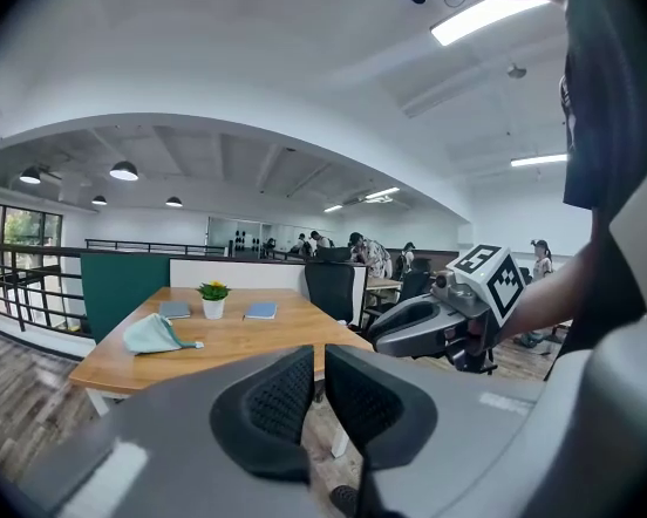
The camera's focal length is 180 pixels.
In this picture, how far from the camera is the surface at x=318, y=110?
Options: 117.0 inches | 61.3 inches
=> 61.3 inches
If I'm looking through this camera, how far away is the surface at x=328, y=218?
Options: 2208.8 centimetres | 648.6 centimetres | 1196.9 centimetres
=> 648.6 centimetres
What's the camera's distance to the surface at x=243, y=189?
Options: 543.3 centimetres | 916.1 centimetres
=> 543.3 centimetres
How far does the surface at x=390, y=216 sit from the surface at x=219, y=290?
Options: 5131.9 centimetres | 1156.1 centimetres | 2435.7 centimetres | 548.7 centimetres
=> 548.7 centimetres
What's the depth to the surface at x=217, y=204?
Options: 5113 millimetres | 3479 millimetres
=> 5113 millimetres
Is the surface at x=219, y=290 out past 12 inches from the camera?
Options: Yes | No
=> Yes
